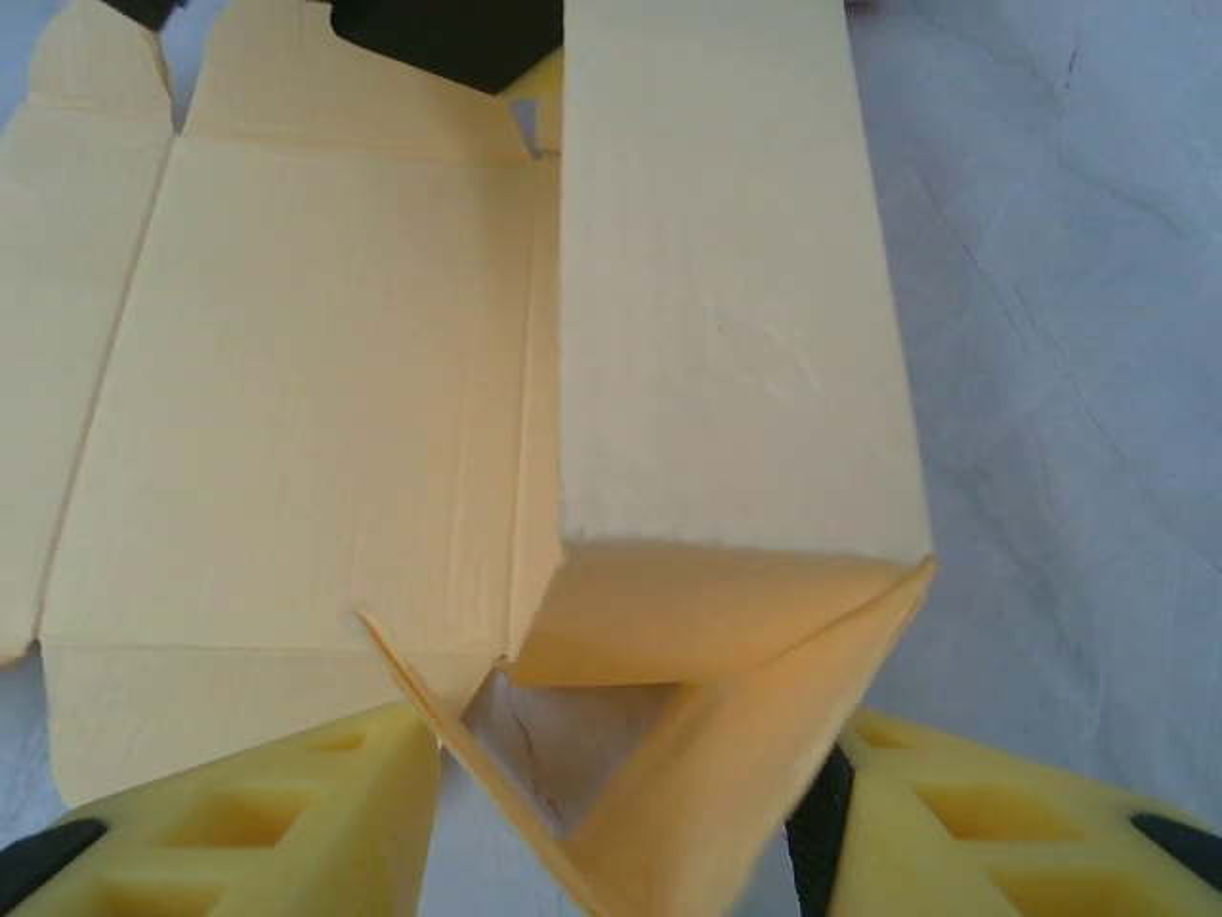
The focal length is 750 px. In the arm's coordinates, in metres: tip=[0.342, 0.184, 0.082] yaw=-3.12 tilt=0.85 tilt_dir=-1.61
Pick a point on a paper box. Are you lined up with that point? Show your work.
Paper box: pixel (333, 367)
Spot straight below the gripper: (592, 753)
Error right in the image ≈ -0.063 m
Error up in the image ≈ 0.088 m
Image right, in the arm's axes = (cos(yaw), sin(yaw)) = (cos(-3.12), sin(-3.12)) = (-1.000, -0.022)
Image up, in the arm's axes = (-sin(yaw), cos(yaw)) = (0.022, -1.000)
Move = error right × image right + error up × image up = -0.063 × (-1.000, -0.022) + 0.088 × (0.022, -1.000) = (0.065, -0.087) m
Target = tip + move = (0.342, 0.184) + (0.065, -0.087) = (0.407, 0.097) m
Distance to move = √(0.065² + (-0.087)²) = 0.109 m
Lined up (within 0.02 m)? 0.109 ≥ 0.02, so no
